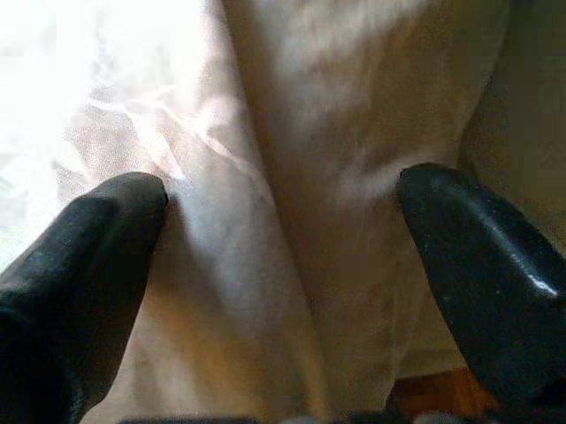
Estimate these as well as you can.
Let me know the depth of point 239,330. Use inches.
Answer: 3.6
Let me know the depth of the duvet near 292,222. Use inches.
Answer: 3.9
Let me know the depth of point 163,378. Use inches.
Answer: 3.8
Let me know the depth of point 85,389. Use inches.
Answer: 2.5
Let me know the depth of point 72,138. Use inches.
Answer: 4.4
